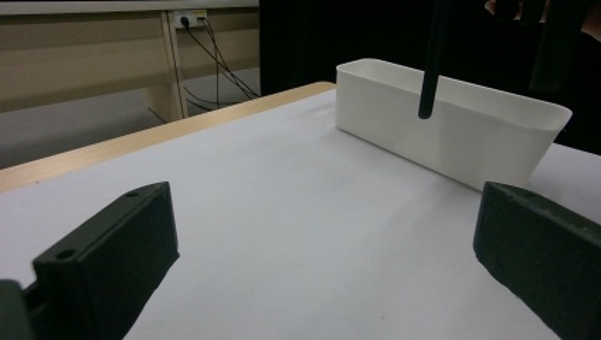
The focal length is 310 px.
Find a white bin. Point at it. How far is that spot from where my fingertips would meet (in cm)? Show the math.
Where the fingertips would meet: at (326, 190), depth ≈ 11.4 cm
White bin: at (454, 132), depth ≈ 35.5 cm
Forward = object depth - fingertip depth = 35.5 - 11.4 = 24.1 cm
Right of the fingertips ≈ 16.9 cm
Down from the fingertips ≈ -5.2 cm
Straight-line distance = sqrt(forward^2 + right^2 + down^2) = sqrt(24.1^2 + 16.9^2 + (-5.2)^2) = 29.9 cm
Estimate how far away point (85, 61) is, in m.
1.350
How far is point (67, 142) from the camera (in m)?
1.748
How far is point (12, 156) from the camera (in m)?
1.590
